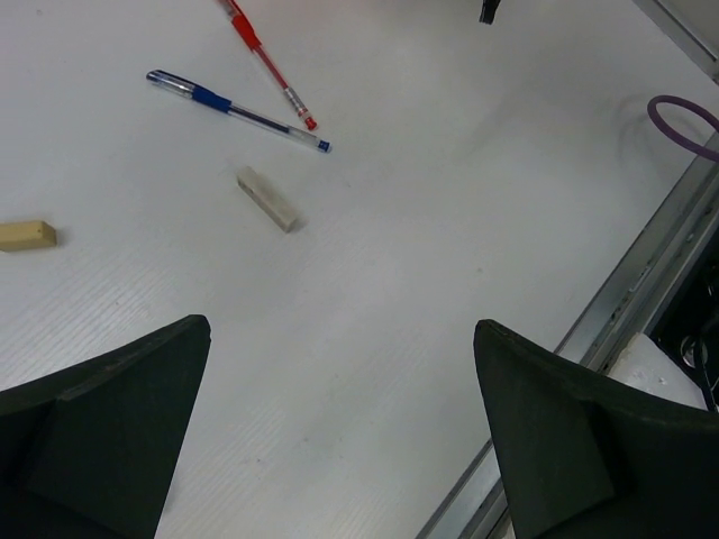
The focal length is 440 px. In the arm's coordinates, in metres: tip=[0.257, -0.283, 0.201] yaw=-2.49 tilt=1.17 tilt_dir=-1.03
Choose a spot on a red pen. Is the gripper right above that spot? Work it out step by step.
Red pen: at (270, 70)
Spot straight below the gripper: (290, 364)
Gap right in the image ≈ -0.028 m
Gap up in the image ≈ 0.237 m
Image right, in the arm's axes = (cos(yaw), sin(yaw)) = (cos(-2.49), sin(-2.49)) = (-0.795, -0.606)
Image up, in the arm's axes = (-sin(yaw), cos(yaw)) = (0.606, -0.795)
Move = gap right × image right + gap up × image up = -0.028 × (-0.795, -0.606) + 0.237 × (0.606, -0.795) = (0.166, -0.171) m
New position = tip + move = (0.257, -0.283) + (0.166, -0.171) = (0.423, -0.454) m
Distance to move = √(0.166² + (-0.171)²) = 0.238 m
Lined up (within 0.02 m)? 0.238 ≥ 0.02, so no
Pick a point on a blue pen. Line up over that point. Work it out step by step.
Blue pen: at (236, 110)
Spot straight below the gripper: (290, 364)
Gap right in the image ≈ -0.051 m
Gap up in the image ≈ 0.195 m
Image right, in the arm's axes = (cos(yaw), sin(yaw)) = (cos(-2.49), sin(-2.49)) = (-0.795, -0.606)
Image up, in the arm's axes = (-sin(yaw), cos(yaw)) = (0.606, -0.795)
Move = gap right × image right + gap up × image up = -0.051 × (-0.795, -0.606) + 0.195 × (0.606, -0.795) = (0.159, -0.124) m
New position = tip + move = (0.257, -0.283) + (0.159, -0.124) = (0.416, -0.407) m
Distance to move = √(0.159² + (-0.124)²) = 0.202 m
Already lined up (within 0.02 m)? 0.202 ≥ 0.02, so no
